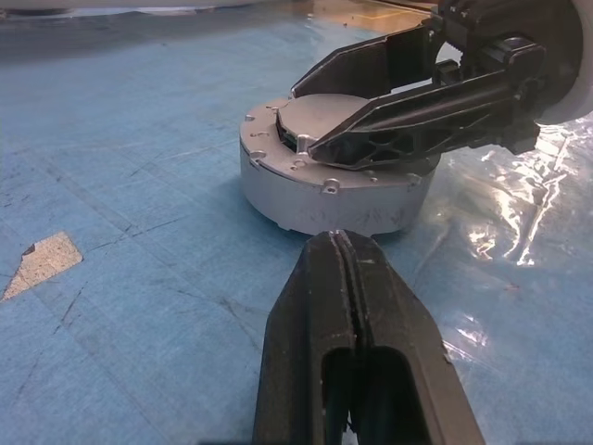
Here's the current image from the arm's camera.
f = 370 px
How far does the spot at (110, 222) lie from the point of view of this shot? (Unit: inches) Roughly 6.5 in.
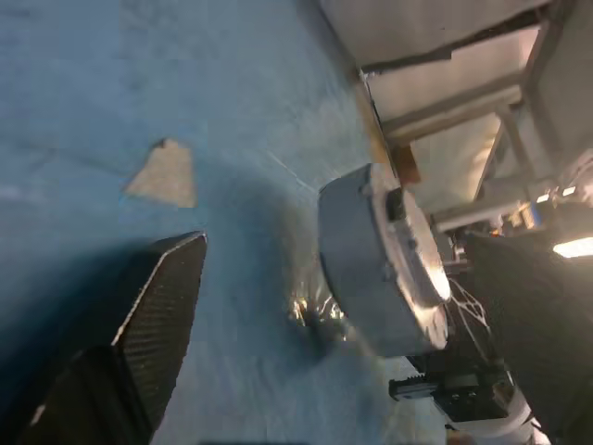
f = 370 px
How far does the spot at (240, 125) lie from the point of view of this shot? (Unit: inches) Roughly 7.5 in.
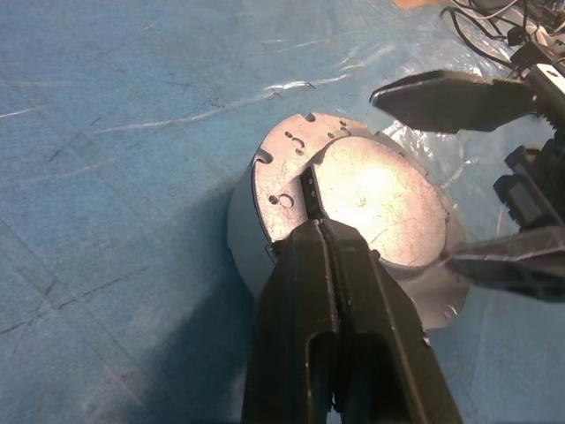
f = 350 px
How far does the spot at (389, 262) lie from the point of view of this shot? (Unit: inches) Roughly 4.3 in.
